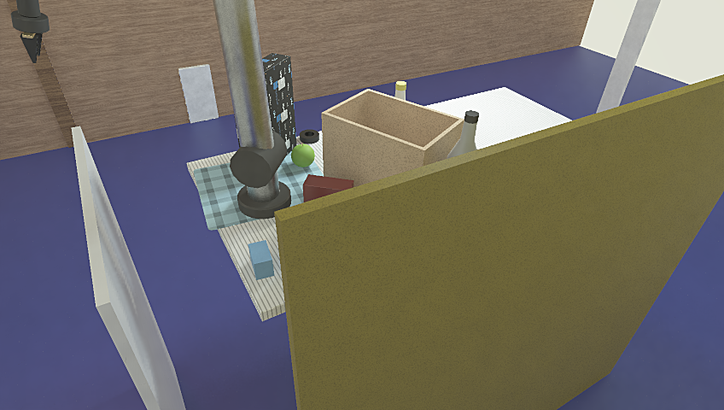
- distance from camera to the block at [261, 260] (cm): 95.4
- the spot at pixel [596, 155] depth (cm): 79.5
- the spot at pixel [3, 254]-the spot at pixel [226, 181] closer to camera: spot at pixel [226, 181]
